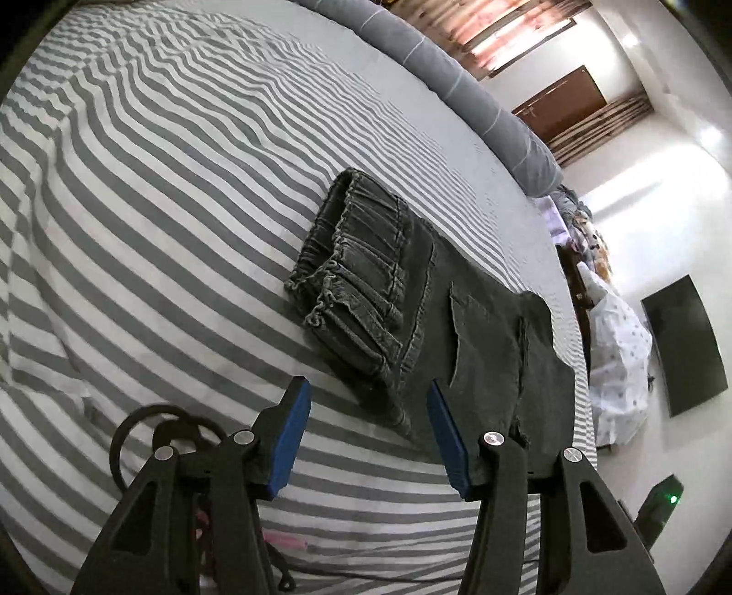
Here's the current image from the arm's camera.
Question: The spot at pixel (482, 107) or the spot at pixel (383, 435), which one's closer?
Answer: The spot at pixel (383, 435) is nearer the lens.

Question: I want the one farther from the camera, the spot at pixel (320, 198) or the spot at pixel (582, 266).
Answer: The spot at pixel (582, 266) is further.

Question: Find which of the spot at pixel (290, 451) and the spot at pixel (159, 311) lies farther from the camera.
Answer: the spot at pixel (159, 311)

